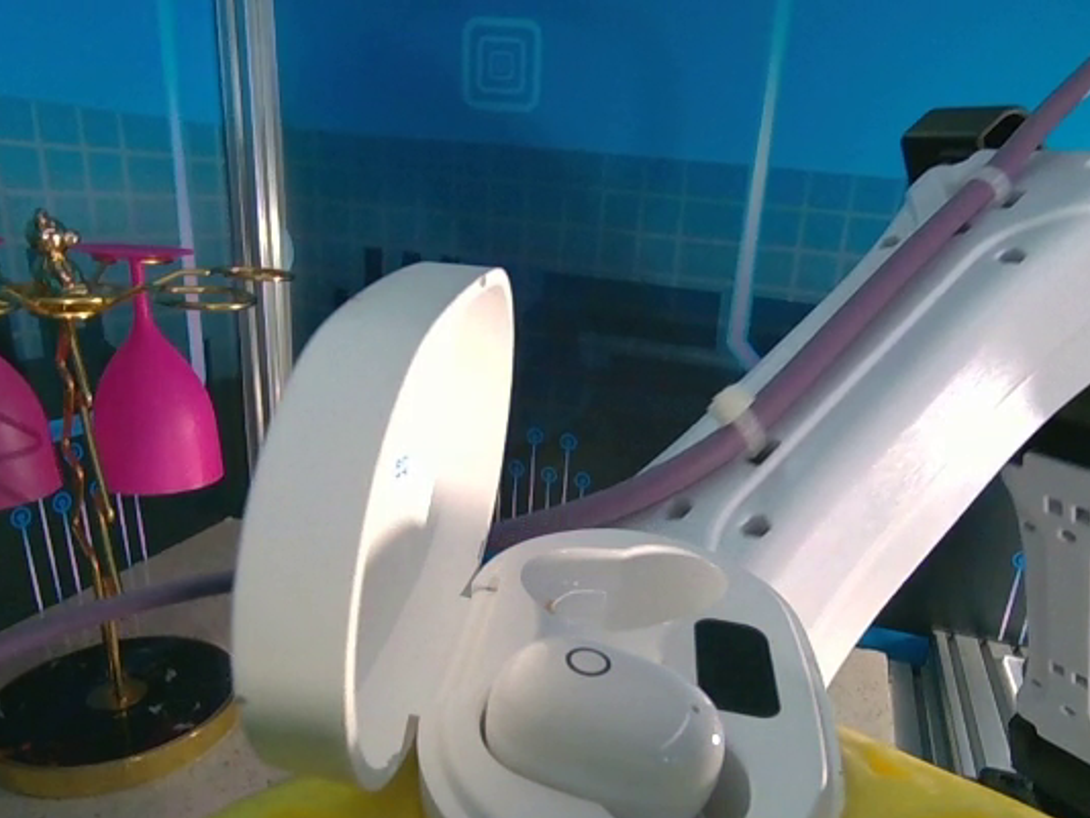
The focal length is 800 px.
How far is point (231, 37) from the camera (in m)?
0.74
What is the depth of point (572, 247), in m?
0.75
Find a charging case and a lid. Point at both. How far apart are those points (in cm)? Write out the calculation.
Charging case: pixel (376, 623), depth ≈ 7.4 cm
Lid: pixel (366, 521), depth ≈ 5.8 cm
Gap across the image ≈ 1.1 cm
Depth gap = 7.4 - 5.8 = 1.6 cm
Straight-line distance = √(gap across the image² + depth gap²) = √(1.1² + 1.6²) = 1.9 cm
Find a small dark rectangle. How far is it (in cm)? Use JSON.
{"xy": [733, 661], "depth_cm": 7.8}
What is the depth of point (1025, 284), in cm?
18.1
